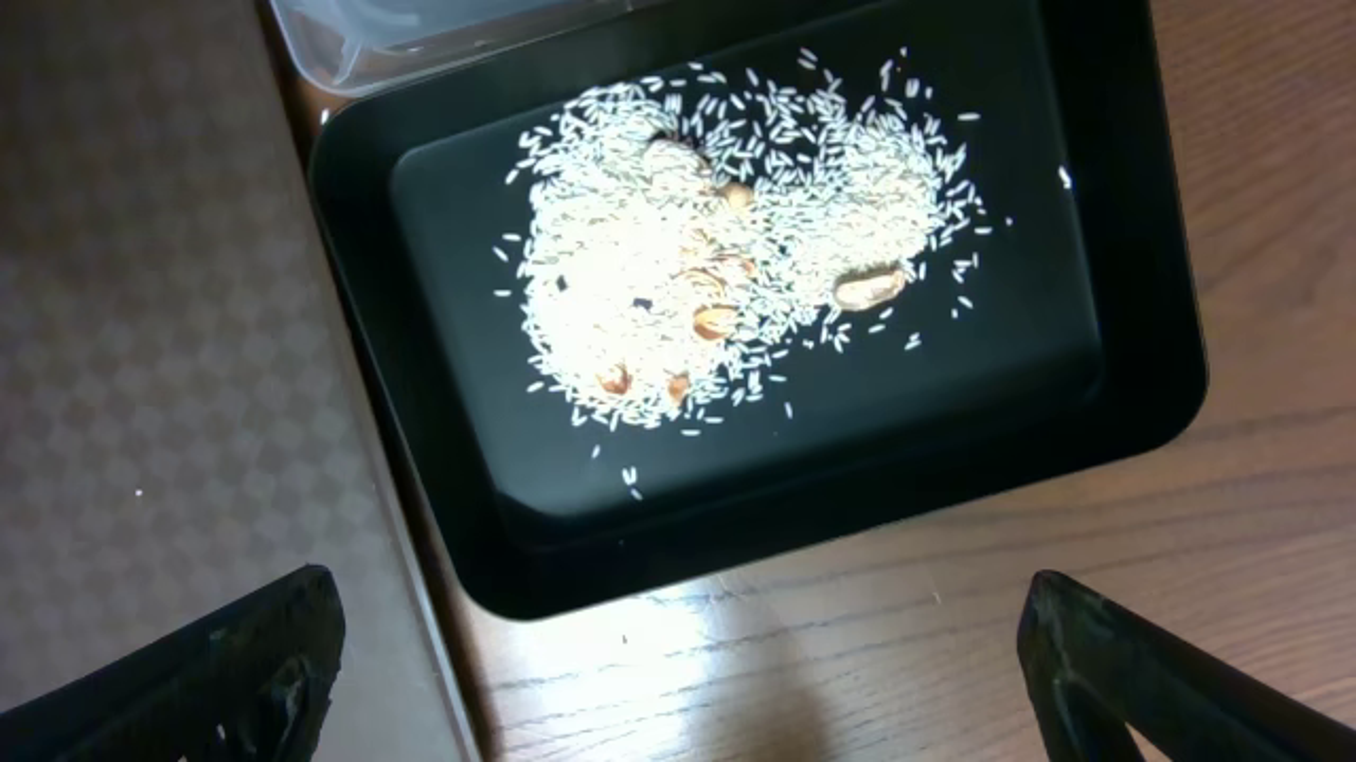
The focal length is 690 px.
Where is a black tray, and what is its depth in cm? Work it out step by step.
Pixel: (1147, 318)
Edges: (372, 375), (1170, 152)
Apparent size = sqrt((1170 - 372)^2 + (375 - 152)^2) = 829 px
True size ≈ 27.5 cm
Depth = focal length * true size / apparent size = 690 * 27.5 / 829 = 22.9 cm
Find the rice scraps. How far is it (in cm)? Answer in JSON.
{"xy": [721, 252], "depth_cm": 25.9}
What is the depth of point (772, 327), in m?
0.267
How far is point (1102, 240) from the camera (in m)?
0.255
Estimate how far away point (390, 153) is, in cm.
25.0
